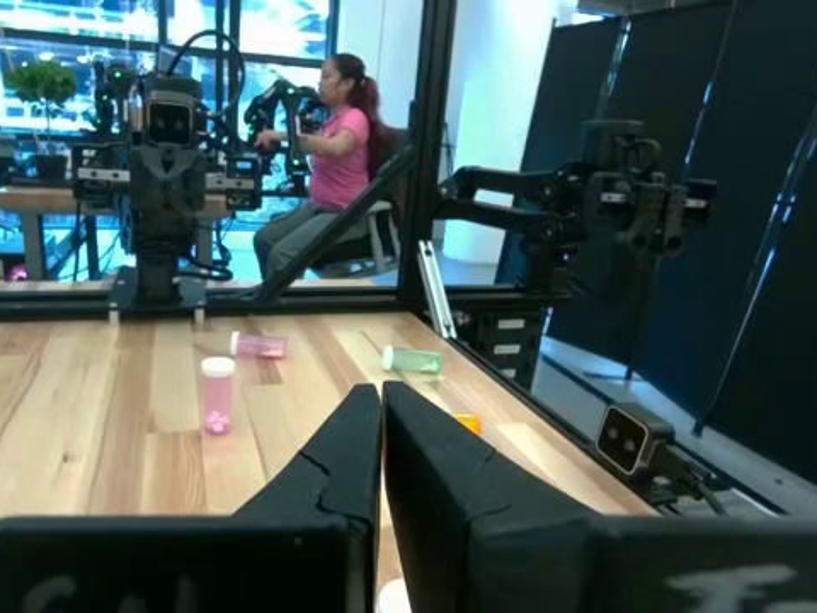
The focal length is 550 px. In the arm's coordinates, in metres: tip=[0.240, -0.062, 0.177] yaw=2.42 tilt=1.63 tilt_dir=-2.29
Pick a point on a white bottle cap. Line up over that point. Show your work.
White bottle cap: at (217, 366)
Spot straight below the gripper: below the image
Error right in the image ≈ -0.093 m
Error up in the image ≈ 0.325 m
Image right, in the arm's axes = (cos(yaw), sin(yaw)) = (cos(2.42), sin(2.42)) = (-0.751, 0.661)
Image up, in the arm's axes = (-sin(yaw), cos(yaw)) = (-0.661, -0.751)
Move = error right × image right + error up × image up = -0.093 × (-0.751, 0.661) + 0.325 × (-0.661, -0.751) = (-0.145, -0.306) m
New position = tip + move = (0.240, -0.062) + (-0.145, -0.306) = (0.095, -0.368) m
Distance to move = √((-0.145)² + (-0.306)²) = 0.339 m
Lined up already (within 0.02 m)? 0.339 ≥ 0.02, so no
